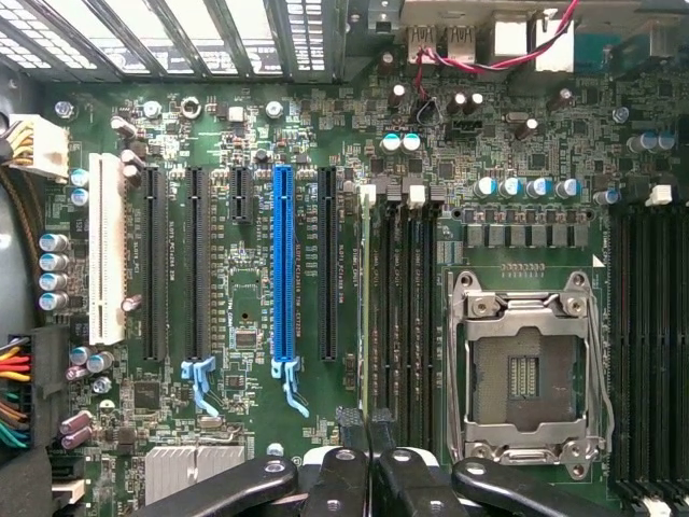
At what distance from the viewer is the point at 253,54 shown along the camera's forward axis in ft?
0.592

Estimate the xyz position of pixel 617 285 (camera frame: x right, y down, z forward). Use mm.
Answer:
(136, 11, 208)

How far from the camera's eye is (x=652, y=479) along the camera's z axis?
20.8cm

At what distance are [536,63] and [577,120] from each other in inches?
1.90

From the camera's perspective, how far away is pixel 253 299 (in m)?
0.206

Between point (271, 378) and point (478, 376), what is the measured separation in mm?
101

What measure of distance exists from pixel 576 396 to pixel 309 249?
151 mm

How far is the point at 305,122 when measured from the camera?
0.207 meters

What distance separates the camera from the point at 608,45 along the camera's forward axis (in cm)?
20.3

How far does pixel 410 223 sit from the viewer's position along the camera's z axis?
203mm

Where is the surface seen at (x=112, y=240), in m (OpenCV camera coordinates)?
(-0.107, -0.011, 0.195)

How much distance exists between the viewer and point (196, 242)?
19.8cm

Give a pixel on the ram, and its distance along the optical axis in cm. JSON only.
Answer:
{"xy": [365, 312], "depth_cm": 20.6}

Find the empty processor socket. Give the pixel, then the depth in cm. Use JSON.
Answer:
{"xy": [528, 372], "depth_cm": 20.7}

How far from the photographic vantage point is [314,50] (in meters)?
0.174

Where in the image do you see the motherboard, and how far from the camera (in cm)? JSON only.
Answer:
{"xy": [249, 292], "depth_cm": 20.6}

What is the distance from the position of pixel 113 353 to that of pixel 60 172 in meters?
0.089
